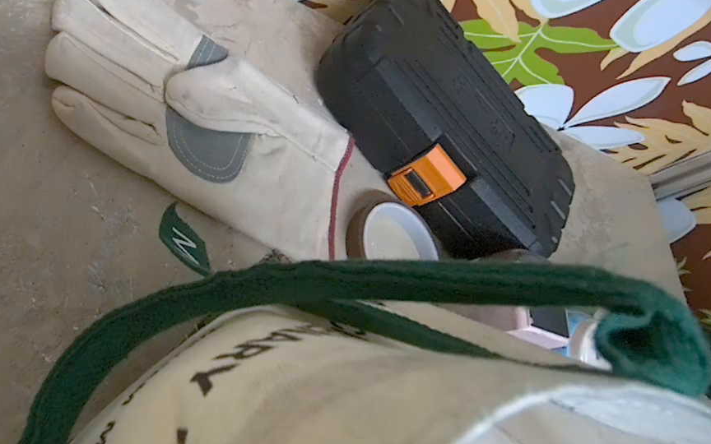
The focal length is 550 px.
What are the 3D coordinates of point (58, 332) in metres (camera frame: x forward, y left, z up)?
(0.273, 0.162, -0.058)

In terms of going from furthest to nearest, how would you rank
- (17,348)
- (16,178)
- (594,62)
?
(594,62) > (16,178) > (17,348)

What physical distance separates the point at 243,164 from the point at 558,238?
280 mm

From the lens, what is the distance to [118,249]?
0.314 m

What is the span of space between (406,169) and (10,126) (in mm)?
312

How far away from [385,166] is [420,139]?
0.039 meters

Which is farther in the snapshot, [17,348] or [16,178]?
[16,178]

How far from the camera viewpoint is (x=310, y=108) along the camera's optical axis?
0.460 m

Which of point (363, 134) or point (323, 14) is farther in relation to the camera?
point (323, 14)

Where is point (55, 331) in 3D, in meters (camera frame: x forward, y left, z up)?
(0.271, 0.163, -0.057)

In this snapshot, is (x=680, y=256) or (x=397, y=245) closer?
(x=397, y=245)

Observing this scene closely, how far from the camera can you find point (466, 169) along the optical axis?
48.3 cm

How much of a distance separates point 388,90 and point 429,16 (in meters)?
0.100

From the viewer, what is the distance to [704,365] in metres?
0.157

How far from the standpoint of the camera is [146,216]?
33.5 cm

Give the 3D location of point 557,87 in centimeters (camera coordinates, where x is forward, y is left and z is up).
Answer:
(73.4, -21.5, 14.3)

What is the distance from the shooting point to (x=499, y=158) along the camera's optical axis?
0.511 meters

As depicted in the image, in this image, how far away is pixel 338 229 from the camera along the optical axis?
45.3cm

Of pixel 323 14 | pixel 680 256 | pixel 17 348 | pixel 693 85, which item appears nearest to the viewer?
pixel 17 348

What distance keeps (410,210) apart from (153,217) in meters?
0.234

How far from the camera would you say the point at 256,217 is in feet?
1.280

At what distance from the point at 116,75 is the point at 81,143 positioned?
0.052 metres

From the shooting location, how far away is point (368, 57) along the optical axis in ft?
1.491
